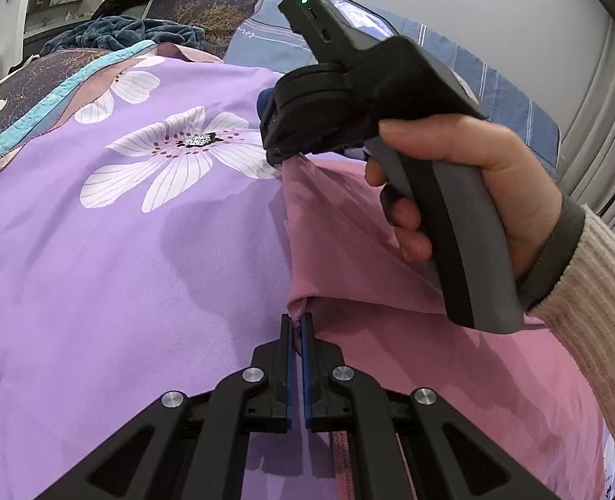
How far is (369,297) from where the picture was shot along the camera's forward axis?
130mm

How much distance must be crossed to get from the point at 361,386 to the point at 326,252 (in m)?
0.081

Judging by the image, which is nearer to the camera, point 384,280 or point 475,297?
point 475,297

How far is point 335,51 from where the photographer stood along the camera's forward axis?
93 millimetres

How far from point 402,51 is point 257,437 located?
0.152m

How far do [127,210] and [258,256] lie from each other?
112mm

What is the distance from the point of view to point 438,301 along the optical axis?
0.464ft

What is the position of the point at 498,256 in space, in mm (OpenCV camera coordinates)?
(79, 2, 88)

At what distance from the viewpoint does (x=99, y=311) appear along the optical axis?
103 mm

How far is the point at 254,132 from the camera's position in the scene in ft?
0.995

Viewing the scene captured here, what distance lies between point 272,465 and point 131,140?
0.300m

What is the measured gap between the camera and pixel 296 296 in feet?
0.390

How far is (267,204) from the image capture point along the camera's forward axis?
18.3 centimetres

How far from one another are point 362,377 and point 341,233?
0.316 ft

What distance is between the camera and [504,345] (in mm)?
146

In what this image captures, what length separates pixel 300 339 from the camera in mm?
113

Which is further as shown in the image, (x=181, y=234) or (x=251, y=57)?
(x=251, y=57)

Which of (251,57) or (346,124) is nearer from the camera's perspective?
(346,124)

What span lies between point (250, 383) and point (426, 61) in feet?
0.382

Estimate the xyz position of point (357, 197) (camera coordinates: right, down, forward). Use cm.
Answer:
(3.7, -3.9, 19.2)

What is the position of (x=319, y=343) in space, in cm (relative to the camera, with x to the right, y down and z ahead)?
(0.5, 3.7, 9.9)

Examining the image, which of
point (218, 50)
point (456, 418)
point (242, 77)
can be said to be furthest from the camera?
point (218, 50)

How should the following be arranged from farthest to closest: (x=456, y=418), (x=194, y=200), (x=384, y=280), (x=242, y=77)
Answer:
(x=242, y=77) > (x=194, y=200) > (x=384, y=280) > (x=456, y=418)
